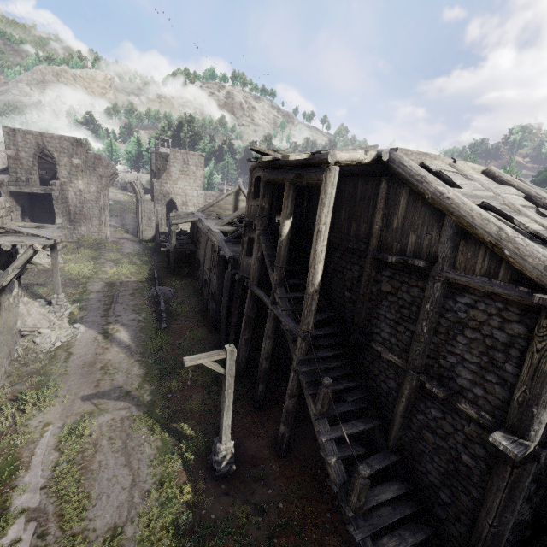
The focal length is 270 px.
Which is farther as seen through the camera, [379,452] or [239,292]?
[239,292]

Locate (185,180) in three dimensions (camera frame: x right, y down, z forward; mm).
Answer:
(-11128, -11666, 34406)

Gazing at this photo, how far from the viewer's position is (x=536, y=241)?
6133 mm

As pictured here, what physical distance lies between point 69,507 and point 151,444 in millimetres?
2641

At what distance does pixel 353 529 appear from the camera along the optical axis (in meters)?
6.80

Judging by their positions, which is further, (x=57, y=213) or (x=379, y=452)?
(x=57, y=213)

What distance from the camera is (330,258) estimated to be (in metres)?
11.2

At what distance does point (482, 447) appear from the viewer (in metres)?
6.17

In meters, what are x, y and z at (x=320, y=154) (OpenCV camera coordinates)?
(1.34, -3.38, 7.75)

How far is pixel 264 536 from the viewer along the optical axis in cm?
788

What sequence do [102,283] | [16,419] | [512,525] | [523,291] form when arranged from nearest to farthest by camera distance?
[523,291] → [512,525] → [16,419] → [102,283]

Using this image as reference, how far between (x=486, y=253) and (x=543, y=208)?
4765 mm

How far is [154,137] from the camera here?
75.1 metres

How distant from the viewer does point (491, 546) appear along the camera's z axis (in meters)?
6.04

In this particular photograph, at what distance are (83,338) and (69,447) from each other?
7069 millimetres

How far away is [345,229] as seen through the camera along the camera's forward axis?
10.3 metres

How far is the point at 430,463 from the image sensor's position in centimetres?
732

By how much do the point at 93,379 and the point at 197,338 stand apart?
5552 millimetres

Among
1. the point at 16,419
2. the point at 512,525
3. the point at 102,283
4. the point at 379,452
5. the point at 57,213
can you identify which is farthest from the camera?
the point at 57,213

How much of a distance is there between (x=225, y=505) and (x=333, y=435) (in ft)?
13.8

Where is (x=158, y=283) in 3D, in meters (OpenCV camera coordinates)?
(-9.95, 0.85, 23.67)

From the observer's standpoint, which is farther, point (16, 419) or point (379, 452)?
point (16, 419)

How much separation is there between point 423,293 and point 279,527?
8.05 meters
